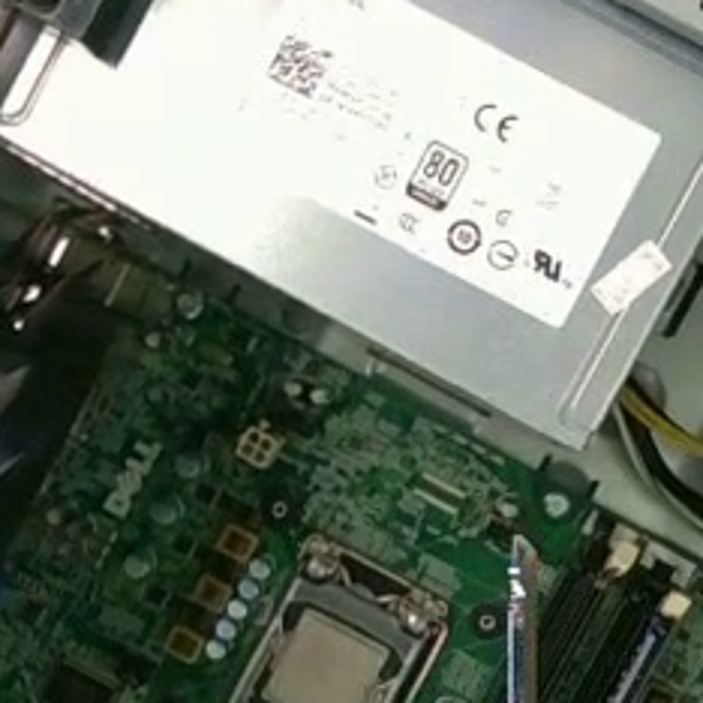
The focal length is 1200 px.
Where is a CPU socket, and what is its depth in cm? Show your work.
Pixel: (353, 638)
Edges: (269, 629), (407, 701)
Size in pixels = sqrt((407 - 269)^2 + (701 - 629)^2) = 156 px
True size ≈ 4.9 cm
Distance = focal length * true size / size in pixels = 1200 * 4.9 / 156 = 37.7 cm
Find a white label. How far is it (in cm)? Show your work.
Pixel: (440, 142)
Edges: (264, 52), (610, 232)
Size in pixels = sqrt((610 - 264)^2 + (232 - 52)^2) = 390 px
True size ≈ 7.6 cm
Distance = focal length * true size / size in pixels = 1200 * 7.6 / 390 = 23.4 cm
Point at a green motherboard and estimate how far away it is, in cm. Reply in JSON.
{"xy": [226, 683], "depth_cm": 37.9}
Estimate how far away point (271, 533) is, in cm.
37.7
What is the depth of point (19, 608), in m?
0.380
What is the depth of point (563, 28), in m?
0.230
